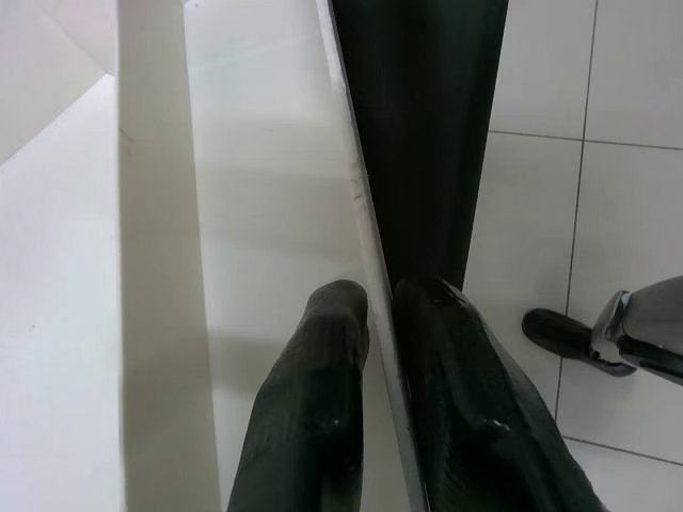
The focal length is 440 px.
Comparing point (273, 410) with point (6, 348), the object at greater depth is point (6, 348).
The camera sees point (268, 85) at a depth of 6 in.
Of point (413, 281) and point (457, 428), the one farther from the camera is point (413, 281).
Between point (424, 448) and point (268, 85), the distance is 5 in.
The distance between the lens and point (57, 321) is 6 in.
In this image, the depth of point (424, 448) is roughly 3 in.
